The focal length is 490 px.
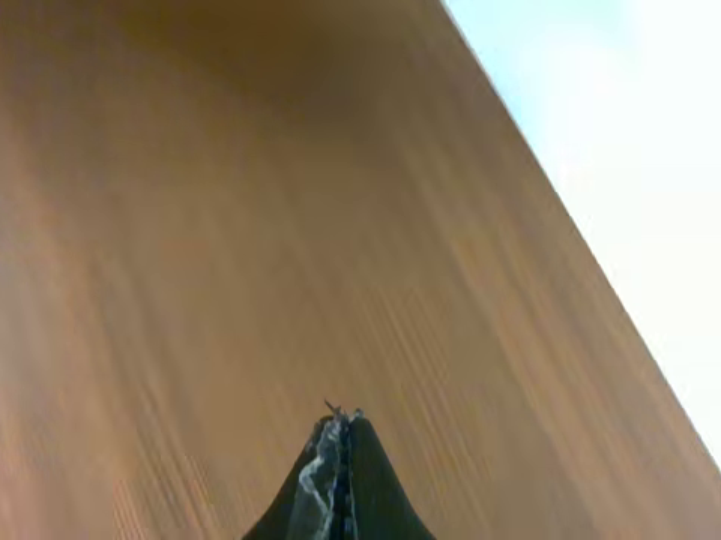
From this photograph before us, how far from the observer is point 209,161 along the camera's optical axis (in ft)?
1.220

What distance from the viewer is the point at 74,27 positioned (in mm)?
375

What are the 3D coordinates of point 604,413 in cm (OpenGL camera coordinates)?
(20.5, -12.0, -40.9)

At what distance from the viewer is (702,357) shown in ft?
1.337

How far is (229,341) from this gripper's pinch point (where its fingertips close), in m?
0.247

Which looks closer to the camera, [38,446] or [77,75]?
[38,446]

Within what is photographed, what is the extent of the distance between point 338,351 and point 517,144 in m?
0.298

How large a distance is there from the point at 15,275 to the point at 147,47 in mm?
212

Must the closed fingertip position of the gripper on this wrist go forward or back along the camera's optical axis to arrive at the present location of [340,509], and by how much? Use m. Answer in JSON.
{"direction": "back", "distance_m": 0.034}

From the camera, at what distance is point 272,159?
39.2 cm

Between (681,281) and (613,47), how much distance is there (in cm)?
20.0

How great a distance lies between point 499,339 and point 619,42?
0.845ft

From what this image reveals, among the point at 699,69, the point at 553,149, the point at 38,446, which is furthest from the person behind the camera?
the point at 553,149

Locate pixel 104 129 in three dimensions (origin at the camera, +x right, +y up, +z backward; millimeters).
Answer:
(-187, 103, -352)

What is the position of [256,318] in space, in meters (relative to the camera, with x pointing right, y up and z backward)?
(-0.073, -0.034, -0.338)

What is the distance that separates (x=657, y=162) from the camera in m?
0.395

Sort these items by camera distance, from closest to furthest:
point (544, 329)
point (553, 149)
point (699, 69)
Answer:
point (699, 69) < point (544, 329) < point (553, 149)

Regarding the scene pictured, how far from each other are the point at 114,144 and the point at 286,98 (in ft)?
0.478

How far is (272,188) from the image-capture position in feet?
1.254

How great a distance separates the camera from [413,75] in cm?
48.7

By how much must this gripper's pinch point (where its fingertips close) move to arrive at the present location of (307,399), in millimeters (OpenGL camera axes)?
(-34, -54, -234)

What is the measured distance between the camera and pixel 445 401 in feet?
1.192

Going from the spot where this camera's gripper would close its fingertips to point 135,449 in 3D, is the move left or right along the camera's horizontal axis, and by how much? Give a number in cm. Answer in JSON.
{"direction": "left", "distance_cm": 13.0}

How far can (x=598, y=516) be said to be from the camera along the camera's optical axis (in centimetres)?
37.1

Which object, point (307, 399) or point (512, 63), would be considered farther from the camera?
point (512, 63)

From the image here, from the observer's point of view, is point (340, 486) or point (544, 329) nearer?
point (340, 486)

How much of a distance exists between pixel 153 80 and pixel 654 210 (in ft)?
1.386
